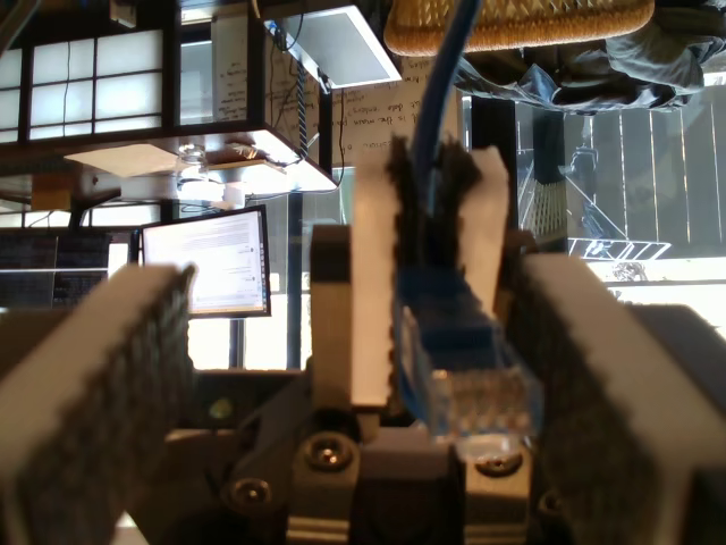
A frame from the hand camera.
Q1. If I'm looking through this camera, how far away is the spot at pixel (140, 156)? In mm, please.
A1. The depth is 1848 mm.

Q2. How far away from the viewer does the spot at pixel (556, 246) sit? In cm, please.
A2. Roughly 276 cm from the viewpoint.

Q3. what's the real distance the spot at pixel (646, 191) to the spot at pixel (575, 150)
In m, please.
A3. Looks like 0.35 m.

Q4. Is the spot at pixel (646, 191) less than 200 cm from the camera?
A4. No

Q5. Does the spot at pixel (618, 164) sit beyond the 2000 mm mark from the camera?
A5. Yes

